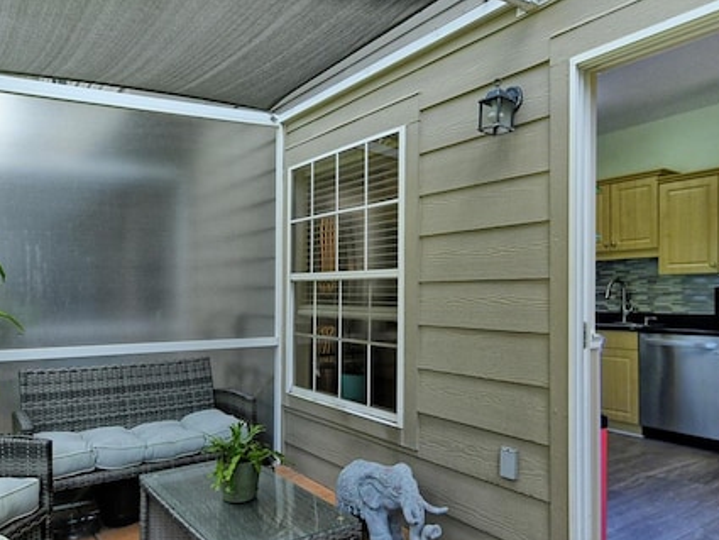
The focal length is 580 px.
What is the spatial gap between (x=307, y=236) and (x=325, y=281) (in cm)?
39

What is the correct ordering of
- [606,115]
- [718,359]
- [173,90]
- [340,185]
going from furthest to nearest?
[606,115] > [718,359] > [340,185] > [173,90]

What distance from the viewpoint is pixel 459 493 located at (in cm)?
273

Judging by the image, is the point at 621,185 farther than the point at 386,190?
Yes

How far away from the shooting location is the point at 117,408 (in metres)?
3.34

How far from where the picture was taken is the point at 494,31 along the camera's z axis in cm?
266

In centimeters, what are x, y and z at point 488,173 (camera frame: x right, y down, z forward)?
(57, -43, 267)

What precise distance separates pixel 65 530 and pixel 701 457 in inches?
174

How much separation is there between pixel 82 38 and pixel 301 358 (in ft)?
7.85

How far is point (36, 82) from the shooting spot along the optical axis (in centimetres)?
339

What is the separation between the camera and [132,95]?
3.69 m

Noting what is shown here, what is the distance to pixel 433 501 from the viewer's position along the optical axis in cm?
285

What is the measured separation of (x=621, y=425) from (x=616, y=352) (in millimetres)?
666

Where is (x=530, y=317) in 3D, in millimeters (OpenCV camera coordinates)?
(708, 199, 2450)

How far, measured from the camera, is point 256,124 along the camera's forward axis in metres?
4.18

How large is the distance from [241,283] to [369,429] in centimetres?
143

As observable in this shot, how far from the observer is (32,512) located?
2.26m

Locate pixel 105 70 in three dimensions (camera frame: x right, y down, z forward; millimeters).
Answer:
(-1175, -921, 2696)

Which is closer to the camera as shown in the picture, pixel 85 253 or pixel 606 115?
pixel 85 253

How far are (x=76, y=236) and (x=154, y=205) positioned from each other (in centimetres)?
51

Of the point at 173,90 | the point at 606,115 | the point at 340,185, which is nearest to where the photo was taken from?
the point at 173,90

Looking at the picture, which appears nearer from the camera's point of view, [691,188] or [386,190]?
[386,190]

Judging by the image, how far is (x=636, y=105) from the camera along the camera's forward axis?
538cm
